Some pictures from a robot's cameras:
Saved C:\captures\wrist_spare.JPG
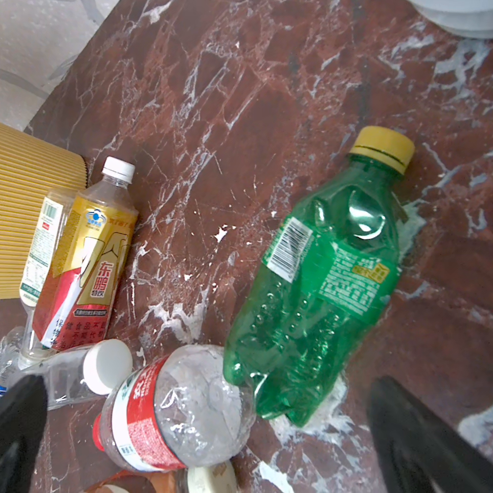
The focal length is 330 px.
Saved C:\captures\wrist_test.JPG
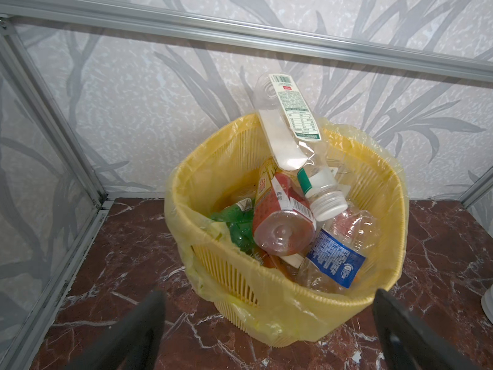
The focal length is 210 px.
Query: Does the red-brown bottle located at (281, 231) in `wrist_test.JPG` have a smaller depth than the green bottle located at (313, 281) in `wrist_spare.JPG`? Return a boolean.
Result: false
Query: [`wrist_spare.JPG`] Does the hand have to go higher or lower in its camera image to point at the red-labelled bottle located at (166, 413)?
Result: down
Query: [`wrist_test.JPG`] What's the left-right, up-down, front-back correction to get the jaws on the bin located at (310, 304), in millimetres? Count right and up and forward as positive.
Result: [33, -60, 42]
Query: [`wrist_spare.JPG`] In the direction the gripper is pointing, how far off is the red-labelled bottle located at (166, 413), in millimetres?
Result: 51
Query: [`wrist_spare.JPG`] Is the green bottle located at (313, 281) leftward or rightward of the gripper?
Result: right
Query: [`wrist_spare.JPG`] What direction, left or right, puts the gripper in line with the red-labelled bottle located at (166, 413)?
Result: left
